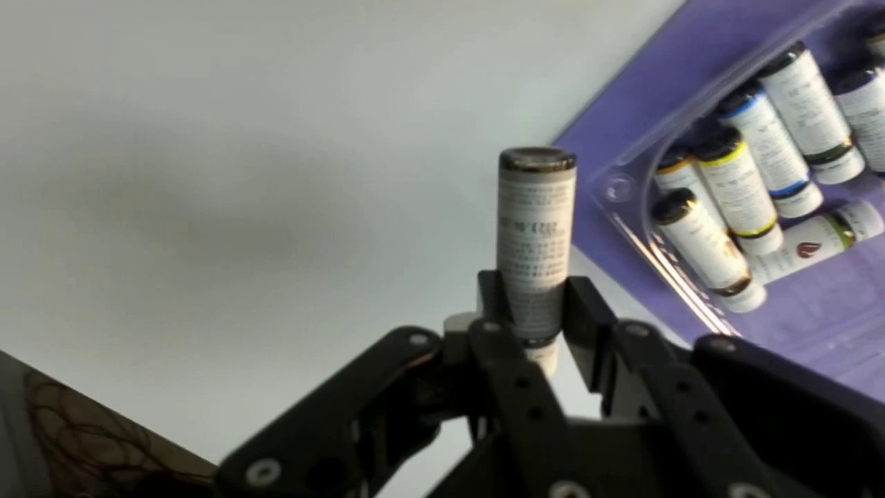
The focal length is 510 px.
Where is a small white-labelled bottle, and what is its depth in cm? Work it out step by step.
Pixel: (535, 227)
Endpoints: (496, 259), (569, 261)
Span in pixels = sqrt((569 - 496)**2 + (261 - 259)**2) = 73 px
Physical span ~ 2.3 cm
Depth = focal length * physical span / span in pixels = 510 * 2.3 / 73 = 16.1 cm
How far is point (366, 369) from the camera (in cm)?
10.8
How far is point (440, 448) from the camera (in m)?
0.424
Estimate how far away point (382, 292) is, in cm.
36.5
